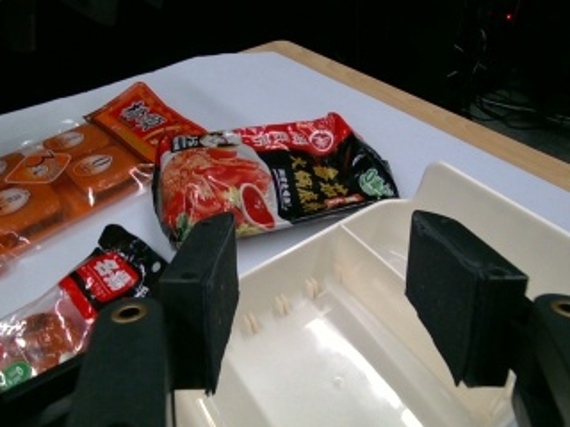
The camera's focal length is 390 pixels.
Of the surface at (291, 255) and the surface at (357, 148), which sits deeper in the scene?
The surface at (357, 148)
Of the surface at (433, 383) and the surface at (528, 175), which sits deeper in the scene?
The surface at (528, 175)
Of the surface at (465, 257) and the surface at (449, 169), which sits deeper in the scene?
The surface at (449, 169)
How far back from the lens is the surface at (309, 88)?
Around 53.1 cm
